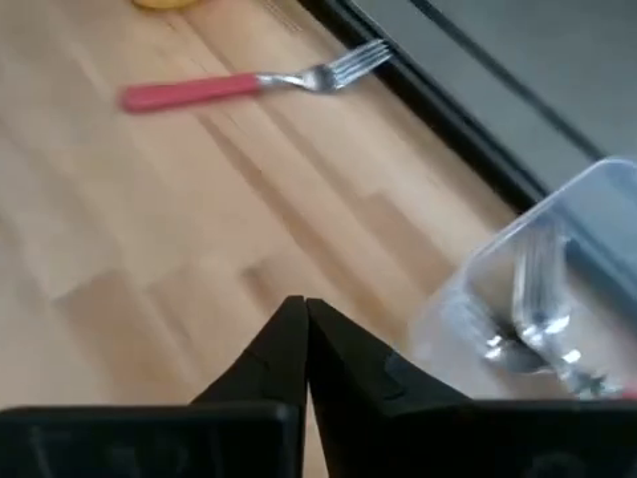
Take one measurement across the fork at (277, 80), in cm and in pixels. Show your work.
True span ≈ 19.3 cm
Edges: (125, 109), (387, 60)
Apparent span = sqrt((387 - 125)^2 + (109 - 60)^2) = 267 px
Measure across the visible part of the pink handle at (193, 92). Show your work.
True span ≈ 9.9 cm
Edges: (118, 101), (261, 85)
Apparent span = sqrt((261 - 118)^2 + (101 - 85)^2) = 144 px
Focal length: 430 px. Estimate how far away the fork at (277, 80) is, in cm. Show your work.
Depth = focal length * true span / apparent span = 430 * 19.3 / 267 = 31.1 cm
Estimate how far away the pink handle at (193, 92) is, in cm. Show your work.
Depth = focal length * true span / apparent span = 430 * 9.9 / 144 = 29.6 cm
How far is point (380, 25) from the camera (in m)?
0.34
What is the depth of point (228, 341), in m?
0.23
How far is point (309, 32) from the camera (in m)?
0.35
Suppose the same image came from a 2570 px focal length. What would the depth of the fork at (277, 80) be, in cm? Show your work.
Depth = focal length * true span / apparent span = 2570 * 19.3 / 267 = 185.8 cm
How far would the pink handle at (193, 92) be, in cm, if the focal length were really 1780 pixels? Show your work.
Depth = focal length * true span / apparent span = 1780 * 9.9 / 144 = 122.4 cm
